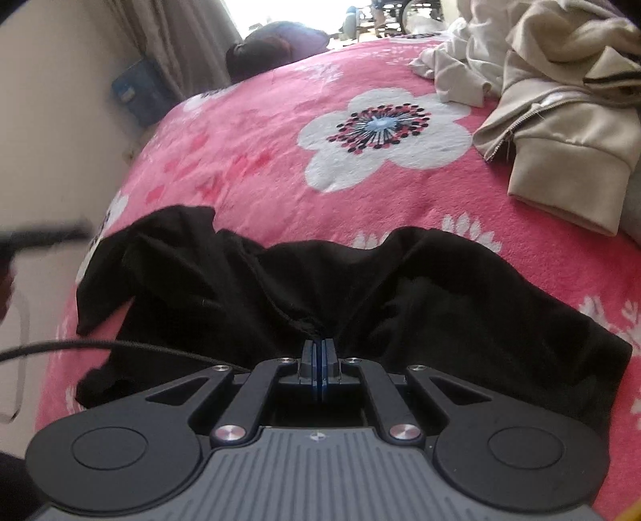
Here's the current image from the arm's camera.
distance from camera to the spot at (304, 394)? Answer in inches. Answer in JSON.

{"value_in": 3.5}

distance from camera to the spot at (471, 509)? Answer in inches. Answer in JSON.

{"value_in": 1.3}

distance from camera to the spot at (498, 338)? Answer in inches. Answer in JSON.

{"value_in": 6.4}

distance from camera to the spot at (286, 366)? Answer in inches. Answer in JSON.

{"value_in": 3.8}

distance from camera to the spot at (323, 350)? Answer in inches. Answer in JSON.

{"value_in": 4.4}

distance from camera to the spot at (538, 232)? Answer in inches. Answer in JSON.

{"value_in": 7.7}

